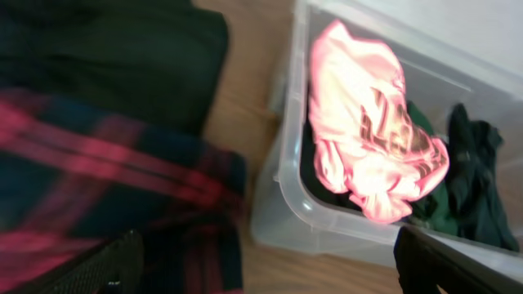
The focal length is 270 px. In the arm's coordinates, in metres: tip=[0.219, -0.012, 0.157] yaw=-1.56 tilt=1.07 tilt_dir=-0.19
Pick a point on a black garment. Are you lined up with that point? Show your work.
Black garment: at (127, 54)
Where the gripper would land if lowered straight down: (199, 282)
Offset right in the image ≈ -0.105 m
Offset up in the image ≈ 0.202 m
Image right, in the arm's axes = (cos(yaw), sin(yaw)) = (cos(-1.56), sin(-1.56)) = (0.011, -1.000)
Image up, in the arm's axes = (-sin(yaw), cos(yaw)) = (1.000, 0.011)
Move = offset right × image right + offset up × image up = -0.105 × (0.011, -1.000) + 0.202 × (1.000, 0.011) = (0.201, 0.107) m
Target = tip + move = (0.219, -0.012) + (0.201, 0.107) = (0.420, 0.095) m
Distance to move = √(0.201² + 0.107²) = 0.228 m
Lined up (within 0.02 m)? 0.228 ≥ 0.02, so no
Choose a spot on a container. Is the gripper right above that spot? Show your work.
Container: at (469, 86)
Where the gripper would land if lowered straight down: (199, 282)
Offset right in the image ≈ 0.337 m
Offset up in the image ≈ 0.259 m
Image right, in the arm's axes = (cos(yaw), sin(yaw)) = (cos(-1.56), sin(-1.56)) = (0.011, -1.000)
Image up, in the arm's axes = (-sin(yaw), cos(yaw)) = (1.000, 0.011)
Move = offset right × image right + offset up × image up = 0.337 × (0.011, -1.000) + 0.259 × (1.000, 0.011) = (0.263, -0.334) m
Target = tip + move = (0.219, -0.012) + (0.263, -0.334) = (0.482, -0.346) m
Distance to move = √(0.263² + (-0.334)²) = 0.425 m
Lined up (within 0.02 m)? 0.425 ≥ 0.02, so no
